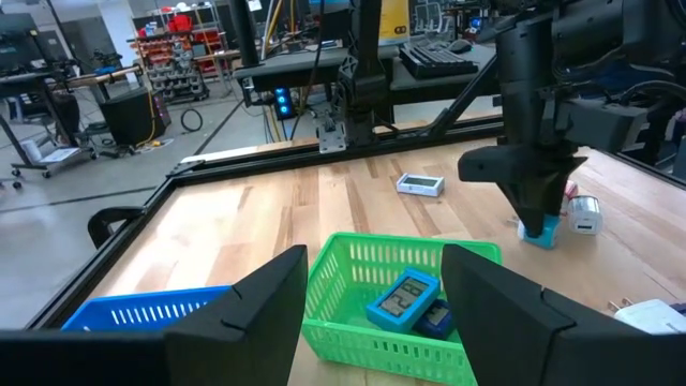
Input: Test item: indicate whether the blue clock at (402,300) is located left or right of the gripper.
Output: Right.
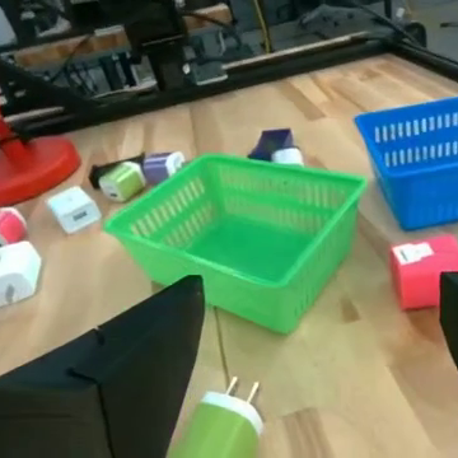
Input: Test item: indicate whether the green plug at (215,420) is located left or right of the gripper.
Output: Left.
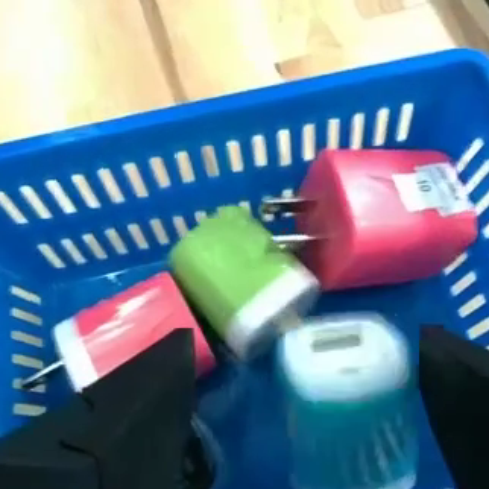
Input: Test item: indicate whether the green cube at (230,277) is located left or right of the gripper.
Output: Left.
